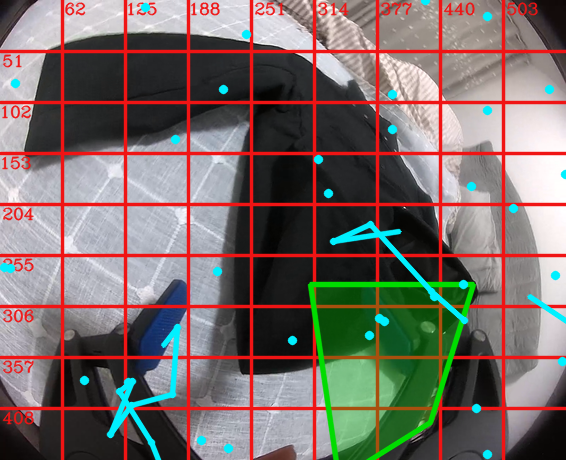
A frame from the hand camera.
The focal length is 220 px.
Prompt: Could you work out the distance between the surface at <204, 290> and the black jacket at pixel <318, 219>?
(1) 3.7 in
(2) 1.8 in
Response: 1

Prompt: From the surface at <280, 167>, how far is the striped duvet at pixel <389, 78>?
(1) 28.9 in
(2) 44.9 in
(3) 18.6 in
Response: 1

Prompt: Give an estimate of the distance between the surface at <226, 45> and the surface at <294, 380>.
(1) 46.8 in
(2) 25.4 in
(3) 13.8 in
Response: 3

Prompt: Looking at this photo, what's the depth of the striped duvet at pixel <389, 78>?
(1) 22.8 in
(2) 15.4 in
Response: 1

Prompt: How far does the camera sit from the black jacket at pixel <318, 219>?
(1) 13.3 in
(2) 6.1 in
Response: 2

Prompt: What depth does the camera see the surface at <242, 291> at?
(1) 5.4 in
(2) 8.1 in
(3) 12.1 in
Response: 1

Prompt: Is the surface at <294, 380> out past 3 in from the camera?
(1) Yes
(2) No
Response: 1

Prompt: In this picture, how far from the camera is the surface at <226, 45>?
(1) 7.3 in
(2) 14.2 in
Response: 1

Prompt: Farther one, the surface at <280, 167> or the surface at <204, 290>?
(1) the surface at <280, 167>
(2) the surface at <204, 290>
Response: 1

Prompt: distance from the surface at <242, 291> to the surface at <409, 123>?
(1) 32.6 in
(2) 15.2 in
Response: 1

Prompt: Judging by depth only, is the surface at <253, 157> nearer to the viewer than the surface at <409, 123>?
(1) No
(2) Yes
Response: 2

